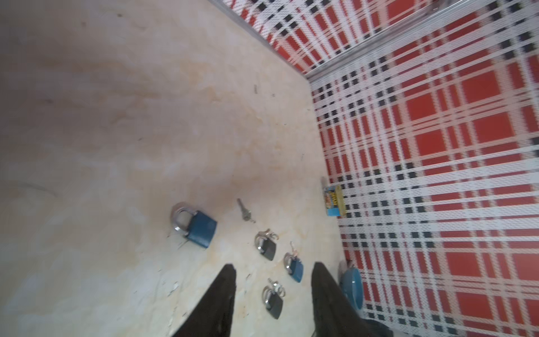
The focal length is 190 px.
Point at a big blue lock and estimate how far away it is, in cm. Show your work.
Location: (199, 229)
Edges: (171, 213), (213, 234)
Span in pixels = sqrt((213 - 171)**2 + (234 - 213)**2) = 47 px
Real span ~ 6.2 cm
Depth = focal length * real span / span in pixels = 190 * 6.2 / 47 = 25.1 cm
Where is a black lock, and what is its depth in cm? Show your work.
Location: (264, 243)
Edges: (256, 235), (275, 249)
Span in pixels = sqrt((275 - 256)**2 + (249 - 235)**2) = 24 px
Real span ~ 4.9 cm
Depth = focal length * real span / span in pixels = 190 * 4.9 / 24 = 38.8 cm
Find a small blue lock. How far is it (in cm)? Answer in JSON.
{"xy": [292, 262], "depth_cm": 42.8}
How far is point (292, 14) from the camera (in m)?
0.536
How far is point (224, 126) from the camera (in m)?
0.352
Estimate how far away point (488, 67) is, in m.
0.538
